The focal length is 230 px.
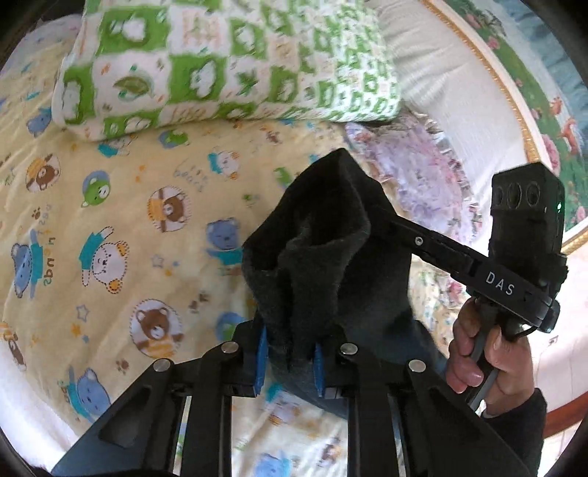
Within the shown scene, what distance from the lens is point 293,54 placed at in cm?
17.1

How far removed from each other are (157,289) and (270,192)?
0.412ft

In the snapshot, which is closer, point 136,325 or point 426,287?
point 136,325

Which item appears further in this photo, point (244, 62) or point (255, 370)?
point (244, 62)

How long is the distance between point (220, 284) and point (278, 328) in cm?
5.8

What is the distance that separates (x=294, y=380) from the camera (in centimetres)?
11.5

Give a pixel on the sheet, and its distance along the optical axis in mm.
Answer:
[121, 220], 108 mm

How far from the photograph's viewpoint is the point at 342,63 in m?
0.244

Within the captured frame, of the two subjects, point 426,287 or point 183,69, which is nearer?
point 183,69

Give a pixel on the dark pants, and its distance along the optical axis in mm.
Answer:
[323,253], 83 mm

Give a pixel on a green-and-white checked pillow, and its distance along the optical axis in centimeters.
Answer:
(228, 62), 12.4 centimeters

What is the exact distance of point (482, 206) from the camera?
460mm

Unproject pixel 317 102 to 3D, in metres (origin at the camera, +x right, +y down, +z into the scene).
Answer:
(0.035, -0.181, 0.242)

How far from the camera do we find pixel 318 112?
0.873 feet

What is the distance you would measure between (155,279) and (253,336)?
2.67 inches

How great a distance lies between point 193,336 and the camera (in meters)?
0.113

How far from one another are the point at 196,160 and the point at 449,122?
57.8cm

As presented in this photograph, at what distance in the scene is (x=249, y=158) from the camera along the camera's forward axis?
196 mm

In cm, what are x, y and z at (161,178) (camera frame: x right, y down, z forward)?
(-8.9, -4.8, 13.5)

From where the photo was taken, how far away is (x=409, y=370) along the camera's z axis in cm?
6.3

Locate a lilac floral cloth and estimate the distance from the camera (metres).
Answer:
[415,165], 0.375 metres
